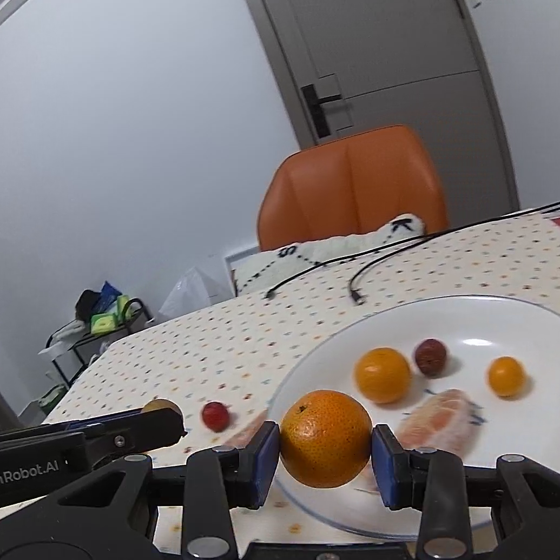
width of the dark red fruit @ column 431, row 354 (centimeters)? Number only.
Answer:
2.5
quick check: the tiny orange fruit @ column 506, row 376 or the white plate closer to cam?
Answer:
white plate
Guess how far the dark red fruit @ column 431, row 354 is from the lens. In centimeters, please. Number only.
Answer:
27.7
